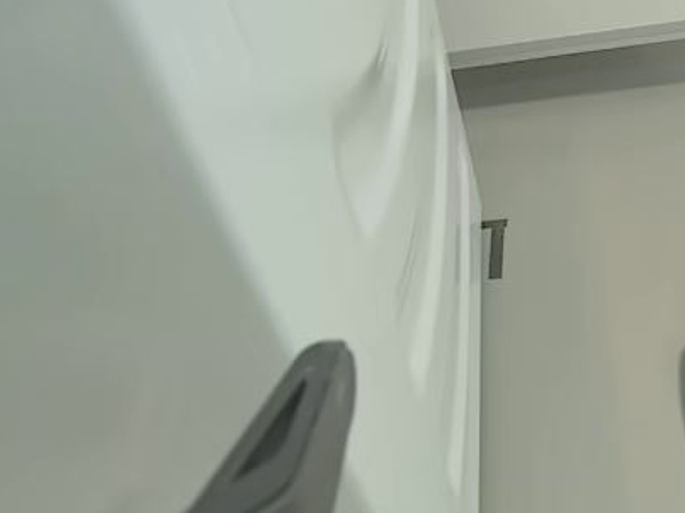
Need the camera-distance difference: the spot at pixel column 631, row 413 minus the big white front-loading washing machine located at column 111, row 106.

13.6 inches

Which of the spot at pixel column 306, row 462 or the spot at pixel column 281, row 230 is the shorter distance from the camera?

The spot at pixel column 306, row 462

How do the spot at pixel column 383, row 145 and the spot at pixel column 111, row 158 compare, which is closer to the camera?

The spot at pixel column 111, row 158

